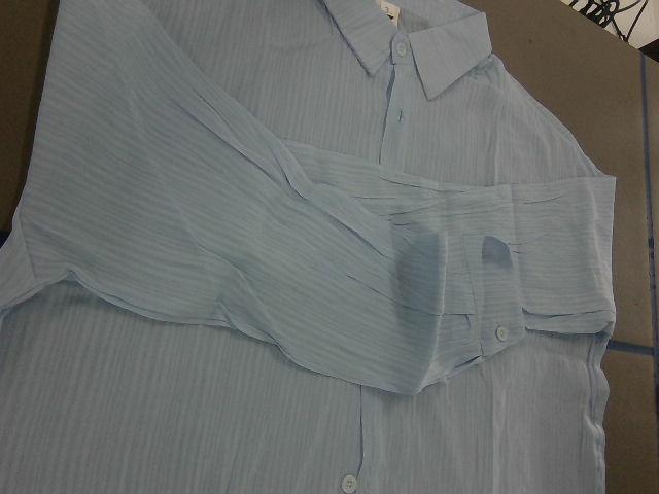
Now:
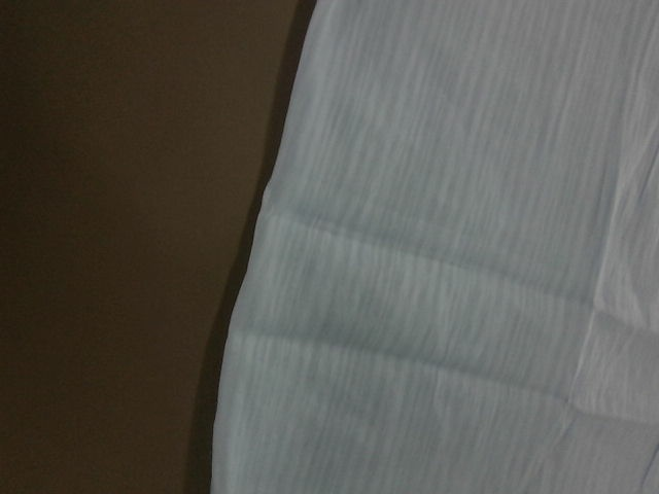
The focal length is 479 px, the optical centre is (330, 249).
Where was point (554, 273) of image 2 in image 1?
out of view
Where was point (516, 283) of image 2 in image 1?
out of view
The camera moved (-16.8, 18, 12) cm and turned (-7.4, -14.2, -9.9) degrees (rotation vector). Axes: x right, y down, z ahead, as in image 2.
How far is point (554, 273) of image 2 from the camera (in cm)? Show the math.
Match in image 1: out of view, so can't triangulate
Depth by eye ≈ 20.0 cm
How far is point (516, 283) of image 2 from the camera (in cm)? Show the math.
Match in image 1: out of view, so can't triangulate
Depth by eye ≈ 19.5 cm
